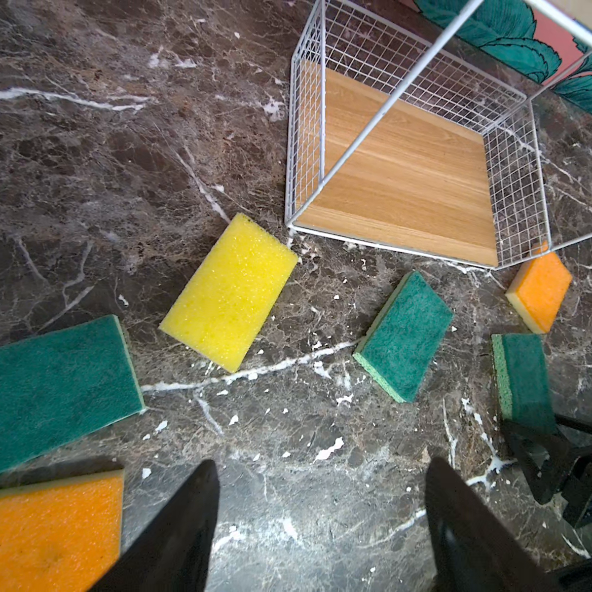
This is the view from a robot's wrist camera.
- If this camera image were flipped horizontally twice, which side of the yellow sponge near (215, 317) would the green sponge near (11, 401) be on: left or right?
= left
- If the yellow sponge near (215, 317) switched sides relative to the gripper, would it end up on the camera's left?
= no
